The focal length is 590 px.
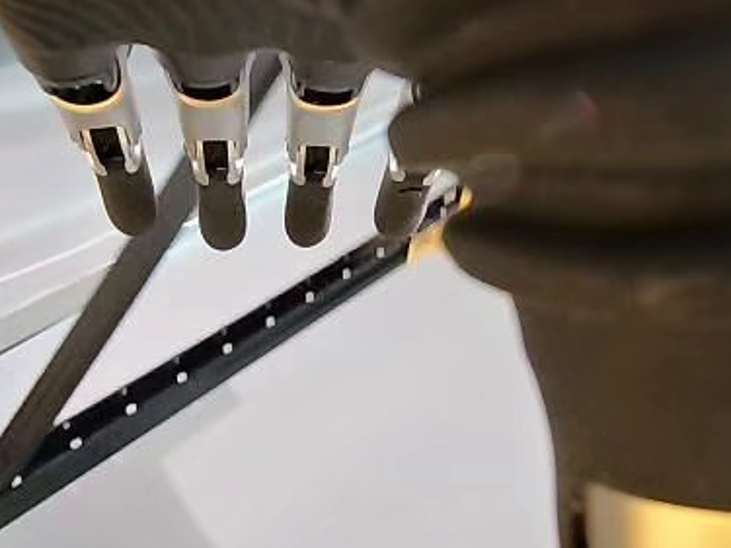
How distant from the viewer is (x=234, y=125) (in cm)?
17.6

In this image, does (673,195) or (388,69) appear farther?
(388,69)

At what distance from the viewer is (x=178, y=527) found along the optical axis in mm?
671

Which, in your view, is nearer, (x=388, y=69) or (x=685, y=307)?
(x=685, y=307)

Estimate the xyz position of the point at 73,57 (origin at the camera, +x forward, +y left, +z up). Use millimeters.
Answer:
(85, 43, 32)

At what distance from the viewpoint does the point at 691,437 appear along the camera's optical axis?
0.194ft

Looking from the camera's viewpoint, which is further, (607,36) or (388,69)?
(388,69)

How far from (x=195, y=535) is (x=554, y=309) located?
0.719 meters

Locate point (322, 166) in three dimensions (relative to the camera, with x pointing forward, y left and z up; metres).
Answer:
(0.180, 0.013, 0.032)

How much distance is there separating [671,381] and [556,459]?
3.5cm

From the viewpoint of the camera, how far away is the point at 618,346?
58 millimetres

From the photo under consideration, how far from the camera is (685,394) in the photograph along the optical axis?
5.7 centimetres

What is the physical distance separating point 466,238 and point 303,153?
4.53 inches

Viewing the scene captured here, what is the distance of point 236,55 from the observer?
0.285 ft

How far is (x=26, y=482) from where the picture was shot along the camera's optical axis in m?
0.452

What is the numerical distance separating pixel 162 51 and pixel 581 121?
0.199ft

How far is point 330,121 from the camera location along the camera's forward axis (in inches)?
6.45

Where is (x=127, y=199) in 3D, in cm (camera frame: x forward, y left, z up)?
(16.4, 6.9, 2.2)

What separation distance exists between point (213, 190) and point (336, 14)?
5.34 inches

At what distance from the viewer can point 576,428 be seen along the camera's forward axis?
67mm
